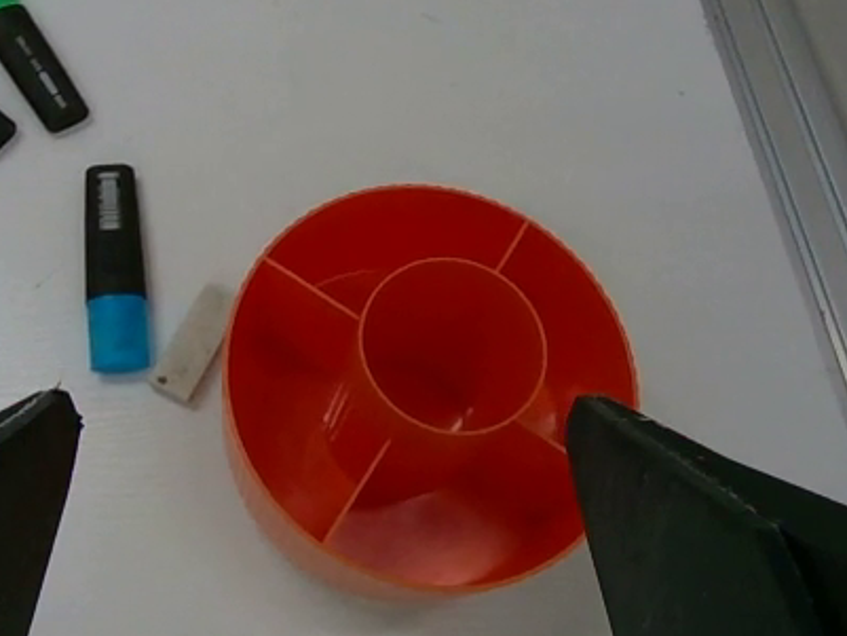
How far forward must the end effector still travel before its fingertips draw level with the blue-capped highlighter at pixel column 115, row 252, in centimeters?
Approximately 18.1 cm.
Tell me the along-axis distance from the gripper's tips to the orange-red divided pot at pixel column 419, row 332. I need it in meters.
About 0.120 m along the axis.
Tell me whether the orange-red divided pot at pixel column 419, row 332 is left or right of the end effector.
Right, no doubt.
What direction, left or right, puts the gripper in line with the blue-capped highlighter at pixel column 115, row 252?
Hmm, left.
